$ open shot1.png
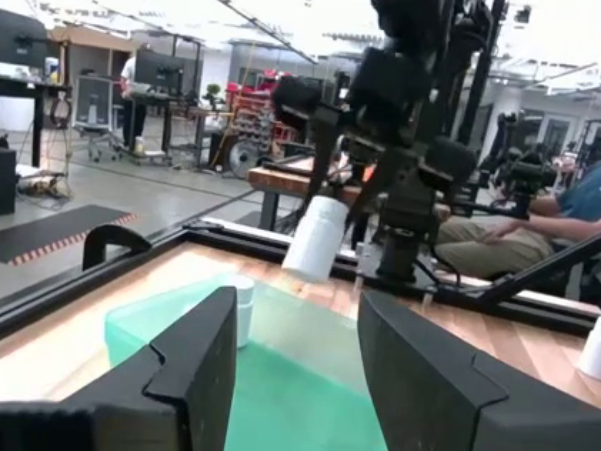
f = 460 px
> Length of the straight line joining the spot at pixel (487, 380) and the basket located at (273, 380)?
~0.42 m
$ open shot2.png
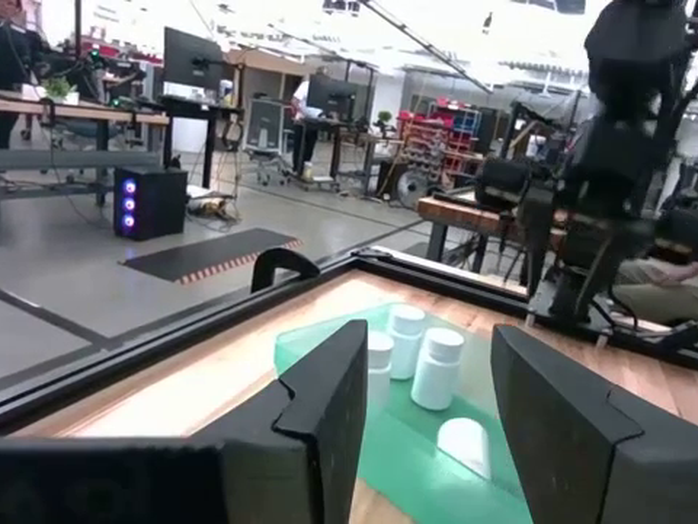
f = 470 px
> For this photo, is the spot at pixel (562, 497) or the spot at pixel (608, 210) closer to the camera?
The spot at pixel (562, 497)
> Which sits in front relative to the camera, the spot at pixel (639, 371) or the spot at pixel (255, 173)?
The spot at pixel (639, 371)
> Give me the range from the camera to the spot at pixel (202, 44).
~3.87 m
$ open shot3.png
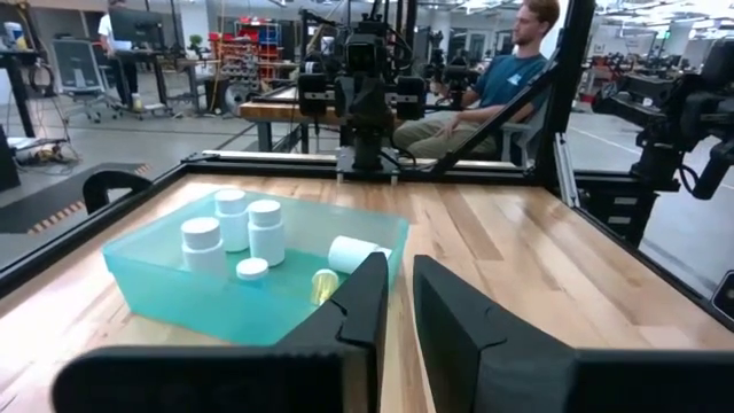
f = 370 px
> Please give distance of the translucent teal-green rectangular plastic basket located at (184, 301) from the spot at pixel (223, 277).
~0.07 m
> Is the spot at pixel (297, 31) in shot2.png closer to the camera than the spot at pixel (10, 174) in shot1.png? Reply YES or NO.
NO
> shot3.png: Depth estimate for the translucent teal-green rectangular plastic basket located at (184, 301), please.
~0.33 m
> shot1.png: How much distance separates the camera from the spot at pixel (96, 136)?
~5.46 m
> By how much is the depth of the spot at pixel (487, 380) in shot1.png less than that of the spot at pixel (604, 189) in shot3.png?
0.70 m
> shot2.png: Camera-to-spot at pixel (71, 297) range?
~2.50 m
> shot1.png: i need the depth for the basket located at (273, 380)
~0.46 m
